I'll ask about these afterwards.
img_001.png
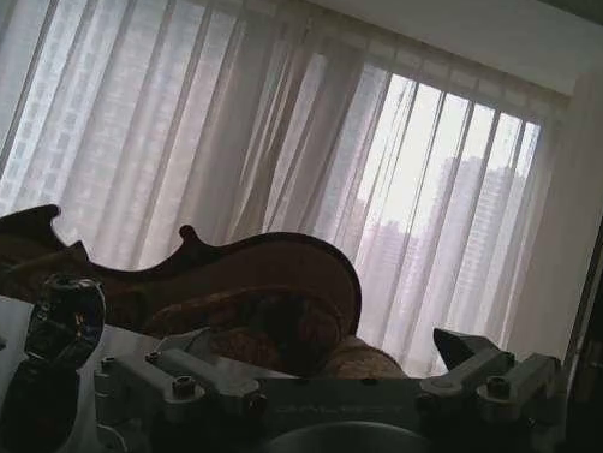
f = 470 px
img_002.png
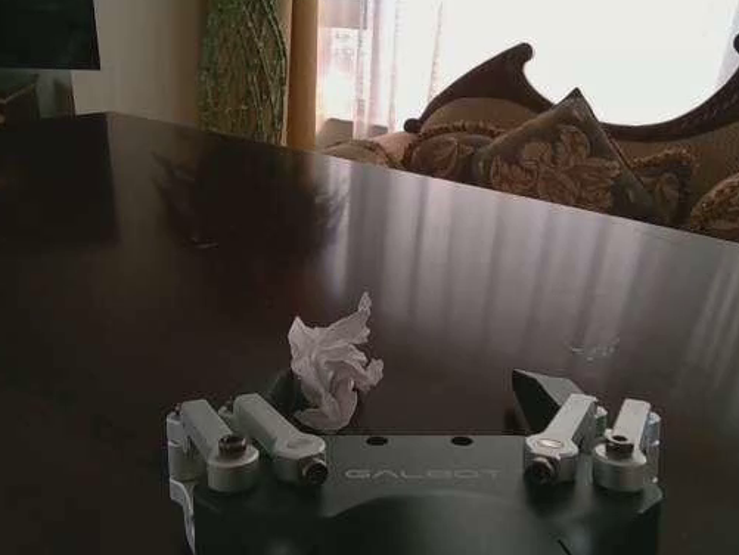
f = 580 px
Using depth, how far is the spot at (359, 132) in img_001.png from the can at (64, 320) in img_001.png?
2.35 m

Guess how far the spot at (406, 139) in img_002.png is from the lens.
1.72 m

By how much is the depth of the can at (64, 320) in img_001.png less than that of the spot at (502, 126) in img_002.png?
1.08 m

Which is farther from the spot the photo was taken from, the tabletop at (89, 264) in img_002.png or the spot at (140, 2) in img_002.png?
The spot at (140, 2) in img_002.png

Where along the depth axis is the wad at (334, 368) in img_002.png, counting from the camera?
0.22 m

